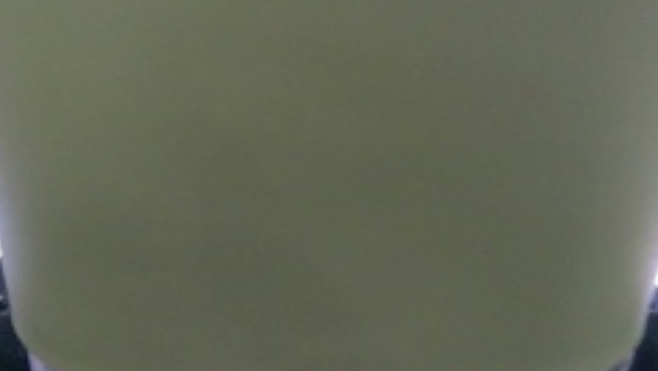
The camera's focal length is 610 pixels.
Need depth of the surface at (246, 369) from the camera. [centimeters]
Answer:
5.4 centimeters
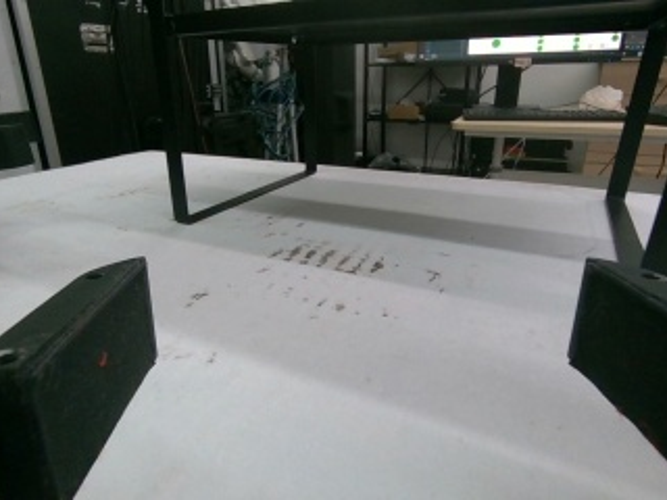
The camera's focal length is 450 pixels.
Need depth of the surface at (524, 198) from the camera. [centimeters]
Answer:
40.9 centimeters
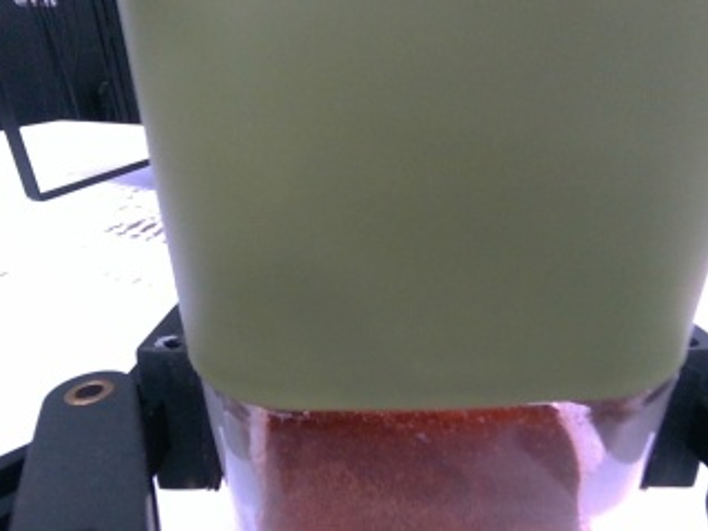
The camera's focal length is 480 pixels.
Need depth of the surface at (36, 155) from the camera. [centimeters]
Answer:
48.6 centimeters
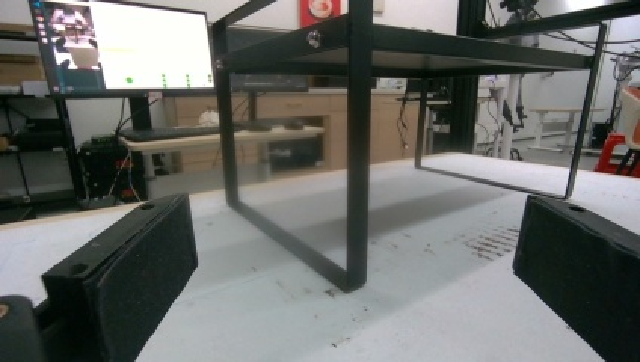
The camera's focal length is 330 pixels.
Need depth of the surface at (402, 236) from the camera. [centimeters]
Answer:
27.3 centimeters
